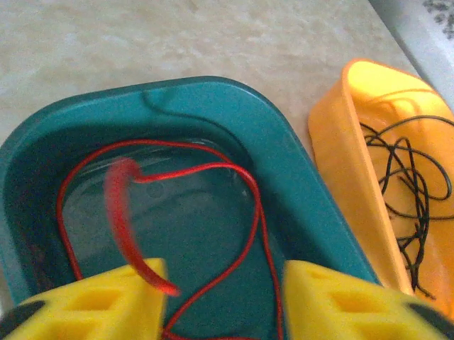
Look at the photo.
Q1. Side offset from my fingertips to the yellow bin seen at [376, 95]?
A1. Roughly 0.169m right.

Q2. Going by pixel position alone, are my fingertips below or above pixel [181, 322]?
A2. The fingertips appear above pixel [181, 322] in the photo.

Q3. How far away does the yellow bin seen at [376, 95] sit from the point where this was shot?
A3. Its depth is about 0.309m.

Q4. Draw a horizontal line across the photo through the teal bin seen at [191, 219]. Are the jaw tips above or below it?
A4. The jaw tips appear below the teal bin seen at [191, 219] in the photo.

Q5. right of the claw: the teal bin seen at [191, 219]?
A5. No

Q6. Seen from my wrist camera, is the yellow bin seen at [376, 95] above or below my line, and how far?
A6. The yellow bin seen at [376, 95] is 0.014m up.

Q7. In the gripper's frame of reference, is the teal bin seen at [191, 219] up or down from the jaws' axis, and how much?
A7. Go 0.046m down.

